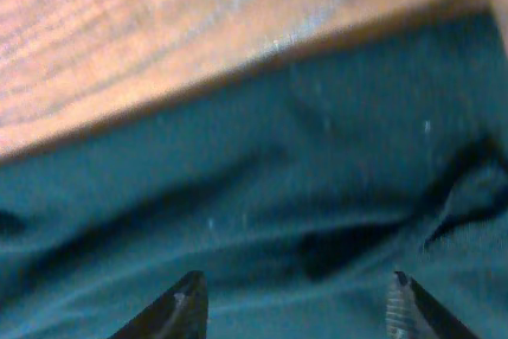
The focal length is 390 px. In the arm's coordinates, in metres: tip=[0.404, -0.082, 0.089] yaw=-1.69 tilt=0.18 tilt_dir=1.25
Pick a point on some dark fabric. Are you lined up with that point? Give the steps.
Dark fabric: pixel (340, 173)
Spot straight below the gripper: (336, 155)
Gap right in the image ≈ 0.002 m
Gap up in the image ≈ -0.009 m
Image right, in the arm's axes = (cos(yaw), sin(yaw)) = (cos(-1.69), sin(-1.69)) = (-0.119, -0.993)
Image up, in the arm's axes = (-sin(yaw), cos(yaw)) = (0.993, -0.119)
Move = gap right · image right + gap up · image up = 0.002 · (-0.119, -0.993) + (-0.009) · (0.993, -0.119) = (-0.009, -0.001) m
Goal = tip + move = (0.404, -0.082) + (-0.009, -0.001) = (0.395, -0.083) m
Length of the move = √((-0.009)² + (-0.001)²) = 0.009 m
Lined up (within 0.02 m)? 0.009 < 0.02, so yes
